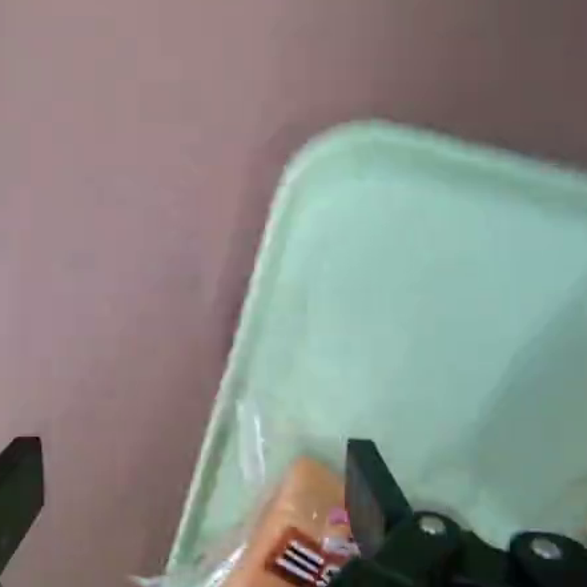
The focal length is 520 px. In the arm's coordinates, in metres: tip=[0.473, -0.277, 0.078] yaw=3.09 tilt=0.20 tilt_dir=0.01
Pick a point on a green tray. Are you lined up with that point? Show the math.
Green tray: at (445, 308)
Going straight down, the gripper lands at: (243, 369)
Error right in the picture ≈ 0.084 m
Error up in the picture ≈ 0.030 m
Picture right, in the arm's axes = (cos(yaw), sin(yaw)) = (cos(3.09), sin(3.09)) = (-0.999, 0.052)
Picture up, in the arm's axes = (-sin(yaw), cos(yaw)) = (-0.052, -0.999)
Move = error right · picture right + error up · picture up = 0.084 · (-0.999, 0.052) + 0.030 · (-0.052, -0.999) = (-0.085, -0.026) m
New position = tip + move = (0.473, -0.277) + (-0.085, -0.026) = (0.388, -0.303) m
Distance to move = √((-0.085)² + (-0.026)²) = 0.089 m
Lined up (within 0.02 m)? 0.089 ≥ 0.02, so no
